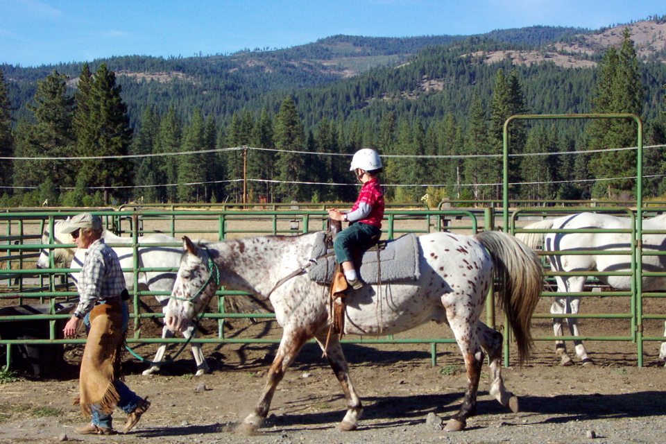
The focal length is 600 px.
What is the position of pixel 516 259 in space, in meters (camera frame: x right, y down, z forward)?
(1.51, 0.31, 4.92)

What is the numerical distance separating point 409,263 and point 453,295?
427 millimetres

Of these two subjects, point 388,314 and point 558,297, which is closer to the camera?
point 388,314

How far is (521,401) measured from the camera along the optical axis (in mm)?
5266

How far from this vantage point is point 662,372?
6.24 meters

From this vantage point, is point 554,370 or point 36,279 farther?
point 36,279

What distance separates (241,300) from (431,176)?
70.6 metres

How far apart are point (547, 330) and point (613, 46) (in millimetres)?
45390

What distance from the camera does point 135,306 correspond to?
21.3 ft

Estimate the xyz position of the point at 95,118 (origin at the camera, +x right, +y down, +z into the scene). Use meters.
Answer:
(-19.10, -8.28, 48.09)

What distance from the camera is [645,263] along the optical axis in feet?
23.3

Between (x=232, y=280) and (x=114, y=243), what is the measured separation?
2.96 metres

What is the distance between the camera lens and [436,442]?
419cm

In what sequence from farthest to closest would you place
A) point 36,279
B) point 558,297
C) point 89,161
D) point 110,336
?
1. point 89,161
2. point 36,279
3. point 558,297
4. point 110,336

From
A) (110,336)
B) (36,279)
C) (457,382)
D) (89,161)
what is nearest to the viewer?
(110,336)

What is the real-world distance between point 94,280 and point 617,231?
519cm

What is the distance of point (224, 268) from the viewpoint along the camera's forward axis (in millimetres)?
4680

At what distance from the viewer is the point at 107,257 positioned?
4.30 m

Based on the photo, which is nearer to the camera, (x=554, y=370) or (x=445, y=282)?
(x=445, y=282)

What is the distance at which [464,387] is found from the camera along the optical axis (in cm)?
576

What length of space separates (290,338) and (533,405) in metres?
2.25

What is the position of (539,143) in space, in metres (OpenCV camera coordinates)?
(26.91, -10.27, 78.00)

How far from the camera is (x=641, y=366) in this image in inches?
254
